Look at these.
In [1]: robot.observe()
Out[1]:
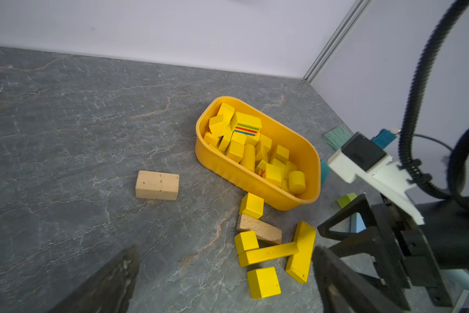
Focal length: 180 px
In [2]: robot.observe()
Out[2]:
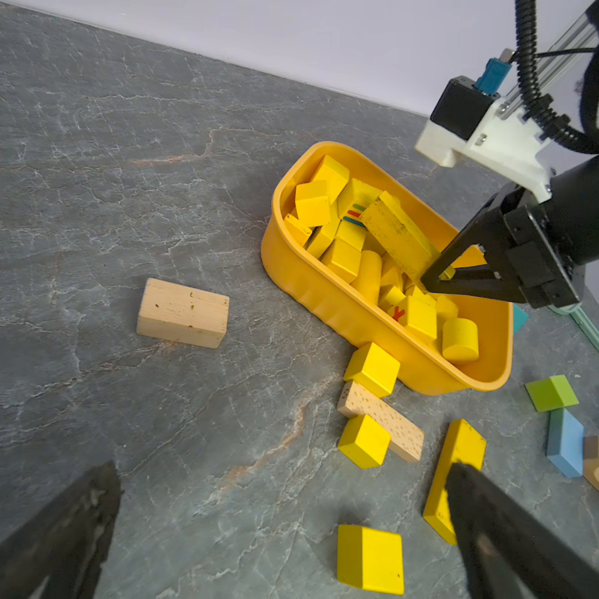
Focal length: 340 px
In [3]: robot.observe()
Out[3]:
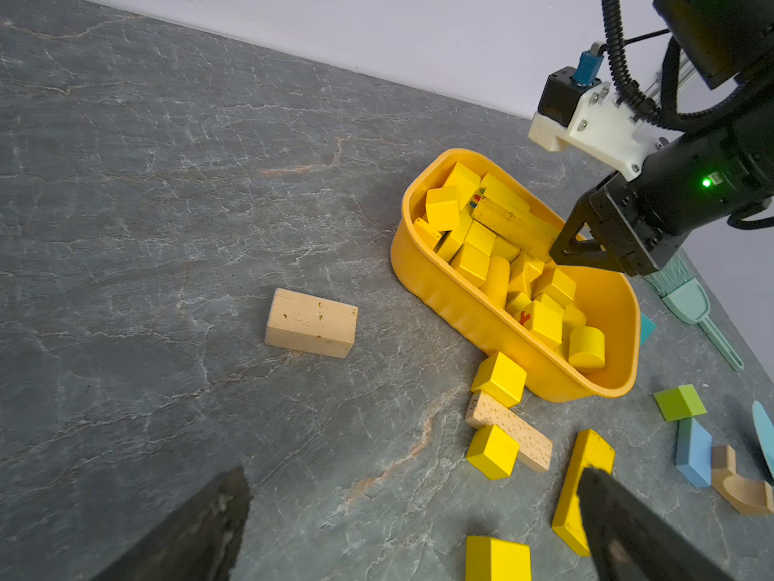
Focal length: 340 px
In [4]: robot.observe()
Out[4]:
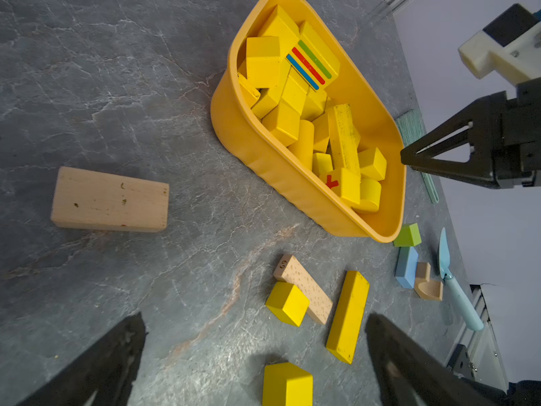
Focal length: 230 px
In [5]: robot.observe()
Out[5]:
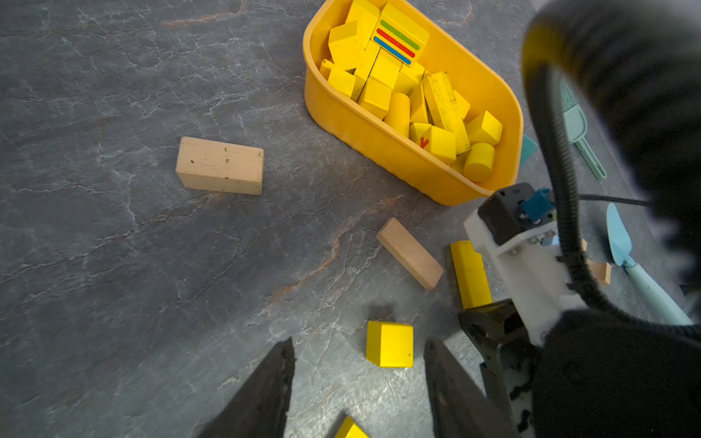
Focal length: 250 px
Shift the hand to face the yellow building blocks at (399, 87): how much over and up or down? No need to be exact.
right 6 centimeters, up 8 centimeters
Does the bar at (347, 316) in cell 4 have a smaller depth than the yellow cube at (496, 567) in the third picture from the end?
no
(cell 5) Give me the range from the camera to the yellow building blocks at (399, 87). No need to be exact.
roughly 30 centimeters
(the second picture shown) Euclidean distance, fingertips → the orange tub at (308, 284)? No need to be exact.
roughly 20 centimeters
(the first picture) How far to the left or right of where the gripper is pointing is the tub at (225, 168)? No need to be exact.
right 1 centimeter
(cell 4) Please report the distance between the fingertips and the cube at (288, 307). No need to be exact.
roughly 12 centimeters
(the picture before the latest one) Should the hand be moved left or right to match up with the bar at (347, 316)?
right
